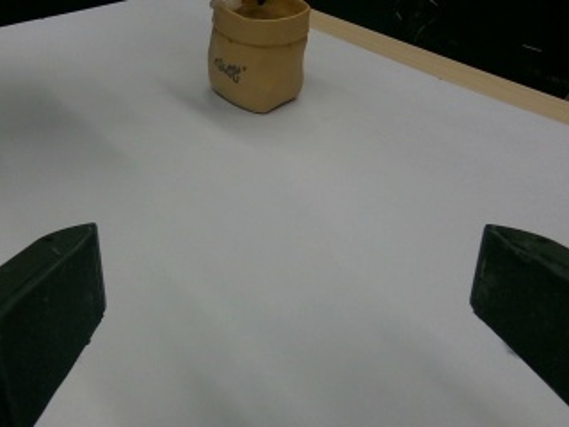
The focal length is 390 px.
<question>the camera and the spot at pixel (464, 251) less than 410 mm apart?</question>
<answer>Yep.</answer>
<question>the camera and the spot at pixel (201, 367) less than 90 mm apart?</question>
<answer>Nope.</answer>
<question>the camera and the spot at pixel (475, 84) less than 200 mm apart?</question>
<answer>Nope.</answer>
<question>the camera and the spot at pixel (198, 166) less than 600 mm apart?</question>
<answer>Yep.</answer>
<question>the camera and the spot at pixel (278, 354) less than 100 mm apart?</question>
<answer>Nope.</answer>
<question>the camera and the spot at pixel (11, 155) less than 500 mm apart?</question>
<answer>Yep.</answer>
